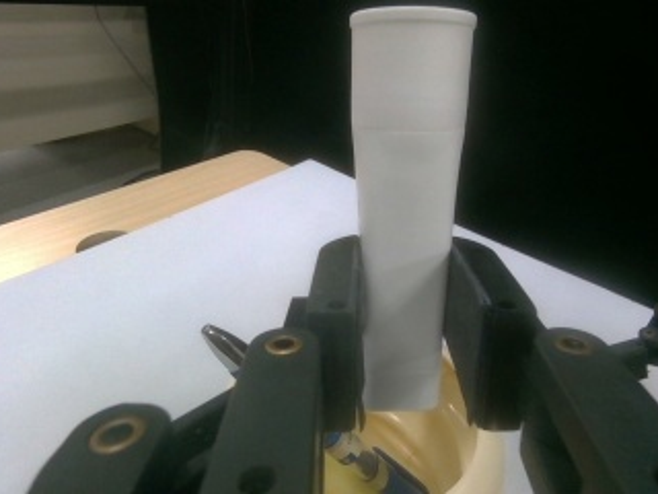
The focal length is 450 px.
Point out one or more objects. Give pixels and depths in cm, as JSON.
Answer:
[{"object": "tube", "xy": [408, 206], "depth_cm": 8.4}]

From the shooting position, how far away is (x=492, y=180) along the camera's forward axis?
2.299 feet

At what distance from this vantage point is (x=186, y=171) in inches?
20.69

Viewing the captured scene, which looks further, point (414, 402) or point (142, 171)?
point (142, 171)

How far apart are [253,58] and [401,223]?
1423mm

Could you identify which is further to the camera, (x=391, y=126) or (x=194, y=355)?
(x=194, y=355)

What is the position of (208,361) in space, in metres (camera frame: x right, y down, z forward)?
(-0.074, 0.071, 0.283)

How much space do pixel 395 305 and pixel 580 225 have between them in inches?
26.15

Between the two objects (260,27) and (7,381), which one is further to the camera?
(260,27)

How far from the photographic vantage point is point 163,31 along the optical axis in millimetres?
1343

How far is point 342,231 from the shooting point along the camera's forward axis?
1.391ft

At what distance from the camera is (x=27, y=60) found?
131.3 cm

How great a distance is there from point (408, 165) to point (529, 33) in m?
0.651

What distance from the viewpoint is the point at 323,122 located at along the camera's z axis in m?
1.156

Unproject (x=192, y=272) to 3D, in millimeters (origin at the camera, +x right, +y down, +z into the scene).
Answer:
(-104, 20, 349)

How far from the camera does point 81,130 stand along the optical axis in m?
1.514

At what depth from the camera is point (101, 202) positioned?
452 mm

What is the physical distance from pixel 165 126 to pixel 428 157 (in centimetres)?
160.6
